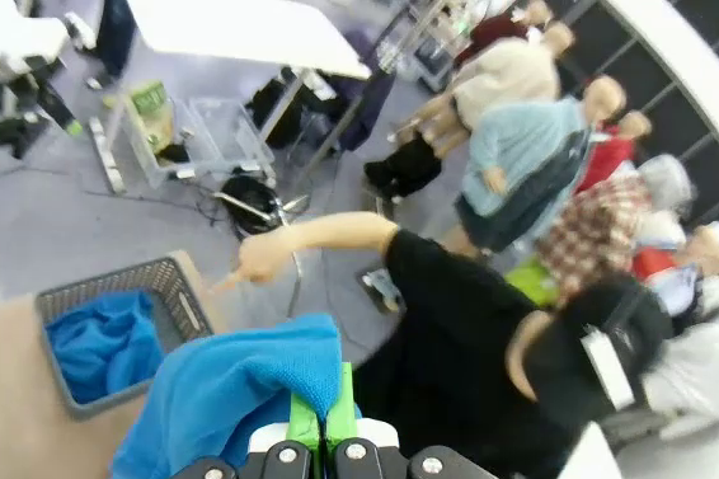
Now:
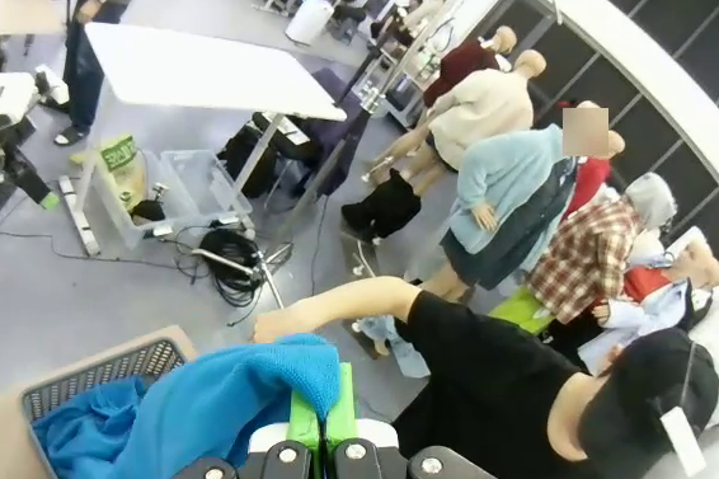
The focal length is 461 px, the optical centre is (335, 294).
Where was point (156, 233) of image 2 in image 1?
[180, 175]
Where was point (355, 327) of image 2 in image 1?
[366, 280]
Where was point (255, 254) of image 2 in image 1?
[273, 201]
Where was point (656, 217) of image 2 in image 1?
[666, 199]
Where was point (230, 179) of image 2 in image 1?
[255, 129]
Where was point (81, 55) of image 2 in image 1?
[117, 5]
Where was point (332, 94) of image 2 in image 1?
[359, 53]
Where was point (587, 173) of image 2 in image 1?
[606, 151]
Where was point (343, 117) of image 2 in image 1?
[367, 76]
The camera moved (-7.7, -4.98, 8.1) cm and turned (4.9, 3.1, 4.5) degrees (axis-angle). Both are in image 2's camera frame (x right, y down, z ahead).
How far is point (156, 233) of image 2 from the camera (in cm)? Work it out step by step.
Match in image 1: (180, 175)
Lens distortion: too large to triangulate
Depth by eye ≈ 206.4 cm
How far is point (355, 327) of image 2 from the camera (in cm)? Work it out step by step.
Match in image 1: (366, 280)
Lens distortion: small
Corrected for the turn = (366, 280) rotated by (-4.9, -3.1, -4.5) degrees = (341, 318)
Parallax in x = 341 - 355 = -14 px
Pixels from centre = 341 - 335 = 6 px
Depth = (focal length × move right - pixels from centre × move ahead) / parallax = (461 × (-7.7) - 6 × 8.1) / (-14) = (-3549.7 - 48.6) / (-14) = -3598.3 / (-14) = 257.0 cm
